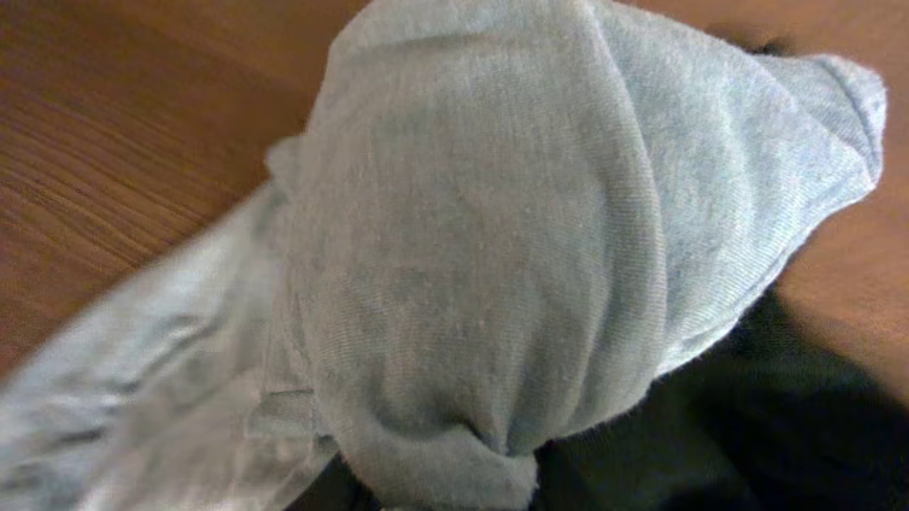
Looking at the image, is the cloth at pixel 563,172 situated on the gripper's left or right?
Right.
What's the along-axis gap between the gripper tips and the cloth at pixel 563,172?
~2.3 cm.
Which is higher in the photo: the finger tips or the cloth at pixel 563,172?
The cloth at pixel 563,172.
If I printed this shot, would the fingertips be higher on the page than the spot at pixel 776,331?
No.
